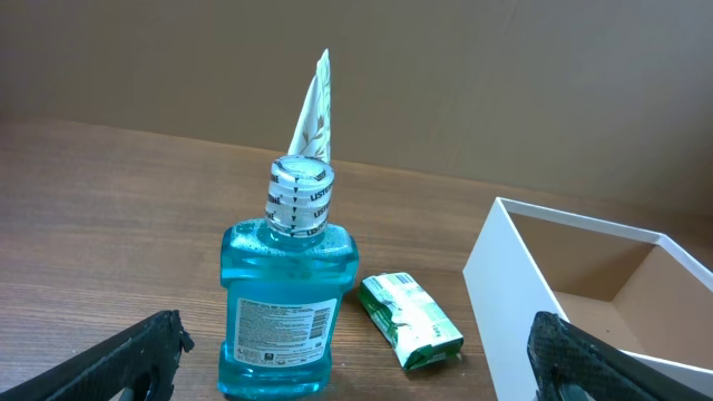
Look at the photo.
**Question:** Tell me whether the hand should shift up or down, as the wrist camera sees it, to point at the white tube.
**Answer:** Up

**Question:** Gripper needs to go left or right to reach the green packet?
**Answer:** Right

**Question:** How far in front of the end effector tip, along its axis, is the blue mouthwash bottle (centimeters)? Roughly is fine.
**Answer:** 8 cm

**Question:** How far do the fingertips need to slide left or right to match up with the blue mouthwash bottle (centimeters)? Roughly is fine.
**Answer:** Left by 4 cm

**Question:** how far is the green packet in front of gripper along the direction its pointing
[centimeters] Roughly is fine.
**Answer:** 15 cm

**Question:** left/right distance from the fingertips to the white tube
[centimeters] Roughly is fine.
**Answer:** Left by 3 cm

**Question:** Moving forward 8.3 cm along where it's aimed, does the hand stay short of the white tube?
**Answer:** Yep

